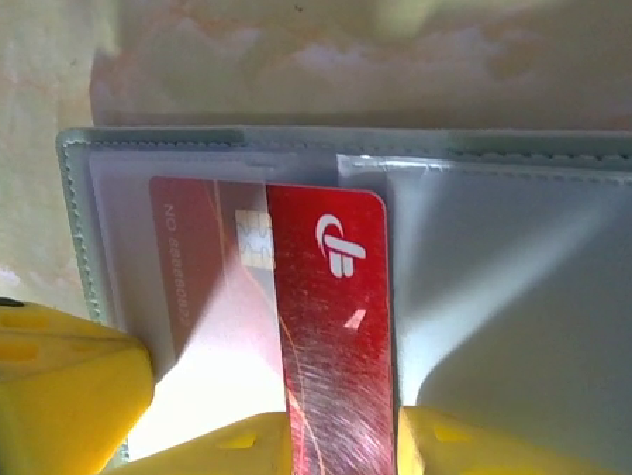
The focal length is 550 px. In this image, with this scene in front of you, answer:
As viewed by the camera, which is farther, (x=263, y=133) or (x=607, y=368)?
(x=263, y=133)

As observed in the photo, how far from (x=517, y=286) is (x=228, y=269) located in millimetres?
57

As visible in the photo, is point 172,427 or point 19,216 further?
point 19,216

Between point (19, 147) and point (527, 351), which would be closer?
point (527, 351)

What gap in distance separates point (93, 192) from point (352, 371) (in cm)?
7.7

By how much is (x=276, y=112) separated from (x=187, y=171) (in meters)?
0.02

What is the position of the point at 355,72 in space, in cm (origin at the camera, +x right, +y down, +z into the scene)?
(0.7, -2.7, 9.0)

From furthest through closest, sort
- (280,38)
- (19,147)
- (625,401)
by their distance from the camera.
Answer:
(19,147)
(280,38)
(625,401)

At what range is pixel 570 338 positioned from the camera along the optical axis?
0.258 ft

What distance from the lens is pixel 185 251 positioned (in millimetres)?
118

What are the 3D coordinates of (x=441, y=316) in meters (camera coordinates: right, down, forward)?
(0.021, 0.013, 0.090)

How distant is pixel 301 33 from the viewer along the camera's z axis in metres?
0.09

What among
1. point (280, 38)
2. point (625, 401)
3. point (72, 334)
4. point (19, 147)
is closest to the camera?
point (625, 401)

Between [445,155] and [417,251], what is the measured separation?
0.02m

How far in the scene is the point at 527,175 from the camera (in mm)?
75

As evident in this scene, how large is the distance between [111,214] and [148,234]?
0.01m

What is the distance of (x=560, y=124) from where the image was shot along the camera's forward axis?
7.4 centimetres

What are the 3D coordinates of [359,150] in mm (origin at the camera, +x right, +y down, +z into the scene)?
(7, -14, 90)

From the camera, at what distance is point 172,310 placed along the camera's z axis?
0.416 feet

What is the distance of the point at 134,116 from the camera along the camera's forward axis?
12.7 cm

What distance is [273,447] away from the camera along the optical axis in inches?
3.06

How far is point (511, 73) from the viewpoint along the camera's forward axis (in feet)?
0.25
